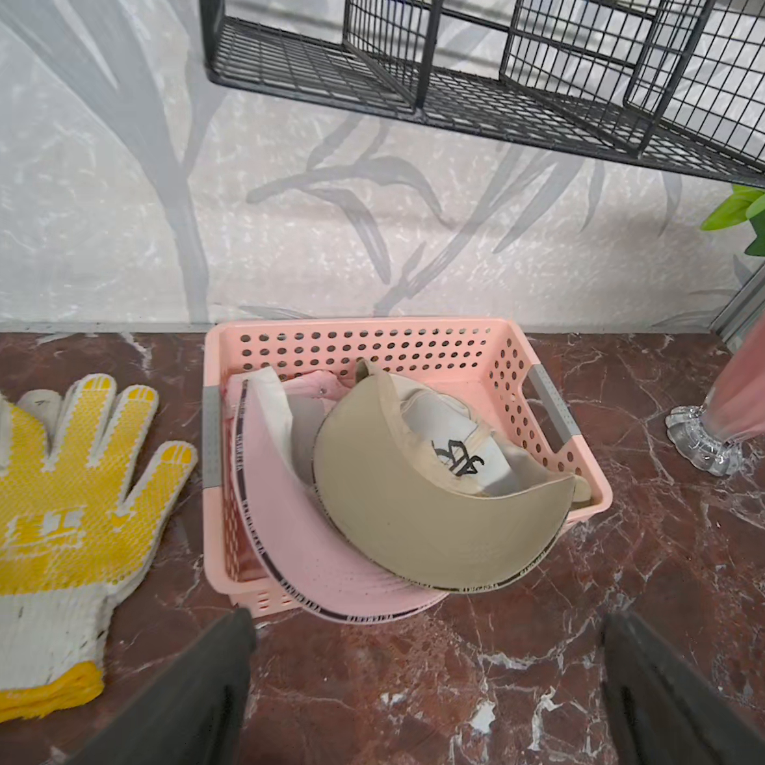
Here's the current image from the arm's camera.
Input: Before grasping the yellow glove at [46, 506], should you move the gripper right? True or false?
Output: False
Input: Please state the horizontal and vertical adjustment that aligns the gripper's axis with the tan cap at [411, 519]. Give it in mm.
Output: left 9, down 107
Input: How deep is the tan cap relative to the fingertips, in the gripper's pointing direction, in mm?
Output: 150
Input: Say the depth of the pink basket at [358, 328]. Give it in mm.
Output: 407
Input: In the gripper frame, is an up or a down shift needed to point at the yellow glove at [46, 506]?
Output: down
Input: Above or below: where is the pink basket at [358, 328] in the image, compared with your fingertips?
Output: Above
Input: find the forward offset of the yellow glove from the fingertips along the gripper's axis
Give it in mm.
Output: 179
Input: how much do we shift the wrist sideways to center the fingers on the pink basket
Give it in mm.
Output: left 62
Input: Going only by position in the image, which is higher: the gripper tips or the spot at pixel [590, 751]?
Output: The gripper tips
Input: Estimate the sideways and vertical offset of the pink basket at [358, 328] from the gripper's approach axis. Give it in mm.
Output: left 62, down 50
